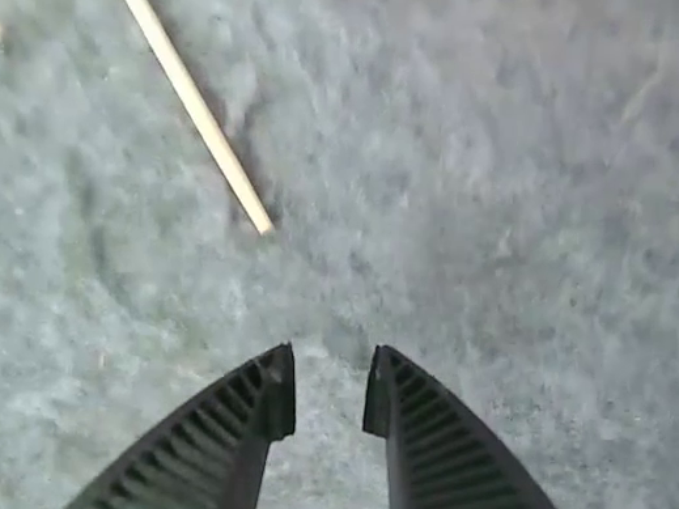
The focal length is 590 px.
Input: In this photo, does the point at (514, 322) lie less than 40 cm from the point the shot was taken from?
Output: Yes.
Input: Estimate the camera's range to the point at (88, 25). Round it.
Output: 19 cm.
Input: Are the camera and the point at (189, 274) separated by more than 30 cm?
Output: No.
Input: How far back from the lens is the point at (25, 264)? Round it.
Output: 19 cm.
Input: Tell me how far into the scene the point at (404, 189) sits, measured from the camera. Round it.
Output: 18 cm.
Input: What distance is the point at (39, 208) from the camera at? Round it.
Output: 19 cm.
